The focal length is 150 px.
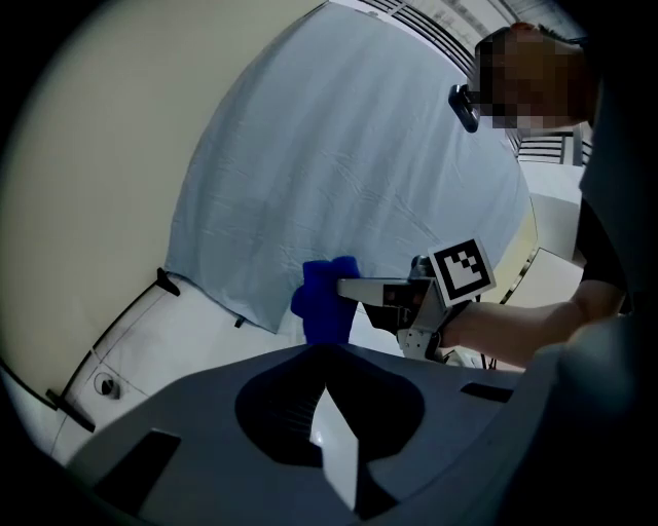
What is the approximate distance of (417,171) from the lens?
546 mm

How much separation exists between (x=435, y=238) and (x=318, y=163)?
0.62 m

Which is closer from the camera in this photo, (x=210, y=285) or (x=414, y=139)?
(x=414, y=139)

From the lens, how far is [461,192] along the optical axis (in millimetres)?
589

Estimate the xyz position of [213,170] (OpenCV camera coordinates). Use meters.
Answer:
(-0.484, -0.377, 0.503)

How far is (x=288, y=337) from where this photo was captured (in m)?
0.78

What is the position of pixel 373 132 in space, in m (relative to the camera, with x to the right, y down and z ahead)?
(0.170, -0.497, 0.488)

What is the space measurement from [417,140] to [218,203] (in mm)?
878

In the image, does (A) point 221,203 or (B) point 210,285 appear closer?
(A) point 221,203

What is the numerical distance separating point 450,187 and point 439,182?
0.08m

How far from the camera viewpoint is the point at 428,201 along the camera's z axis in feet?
1.95

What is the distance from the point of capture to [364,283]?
19.5cm

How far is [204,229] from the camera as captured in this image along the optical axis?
58.0 centimetres

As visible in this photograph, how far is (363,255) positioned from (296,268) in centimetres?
29.3

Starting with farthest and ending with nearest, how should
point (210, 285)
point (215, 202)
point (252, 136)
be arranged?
point (210, 285)
point (215, 202)
point (252, 136)

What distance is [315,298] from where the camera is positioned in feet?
0.79

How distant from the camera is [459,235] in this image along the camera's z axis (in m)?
0.67
